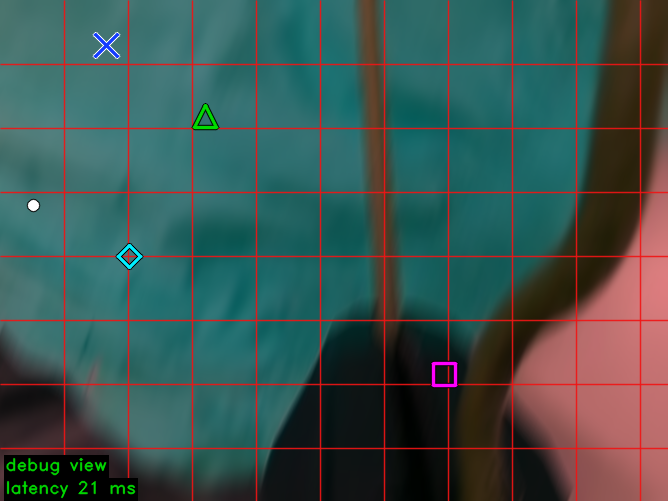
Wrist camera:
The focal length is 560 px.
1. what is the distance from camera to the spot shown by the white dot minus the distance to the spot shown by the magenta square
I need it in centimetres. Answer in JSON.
{"answer_cm": 10.1}
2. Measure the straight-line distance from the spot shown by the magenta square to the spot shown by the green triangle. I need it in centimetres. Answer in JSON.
{"answer_cm": 11.7}
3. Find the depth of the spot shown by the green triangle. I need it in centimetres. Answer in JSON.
{"answer_cm": 16.2}
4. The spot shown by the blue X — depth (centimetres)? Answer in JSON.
{"answer_cm": 17.1}
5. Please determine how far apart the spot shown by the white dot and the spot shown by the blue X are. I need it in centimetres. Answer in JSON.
{"answer_cm": 5.4}
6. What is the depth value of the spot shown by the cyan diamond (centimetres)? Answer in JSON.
{"answer_cm": 16.0}
